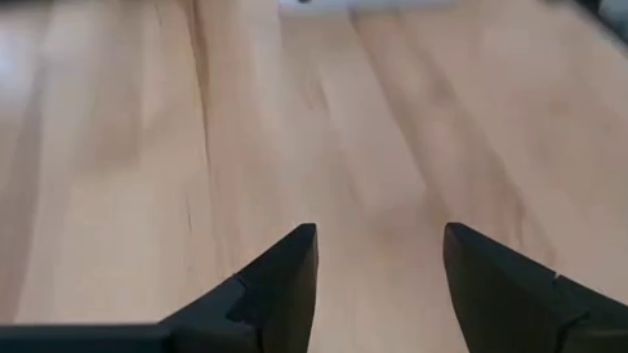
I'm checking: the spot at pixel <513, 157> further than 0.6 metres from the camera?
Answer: Nope.
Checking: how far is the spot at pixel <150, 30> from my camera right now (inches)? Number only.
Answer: 15.7
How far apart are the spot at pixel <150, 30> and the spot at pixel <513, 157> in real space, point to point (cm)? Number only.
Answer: 33.6
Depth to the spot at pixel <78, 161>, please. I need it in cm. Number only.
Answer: 30.6
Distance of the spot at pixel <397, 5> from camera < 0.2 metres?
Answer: Nope.
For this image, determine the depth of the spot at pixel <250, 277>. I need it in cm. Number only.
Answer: 7.6
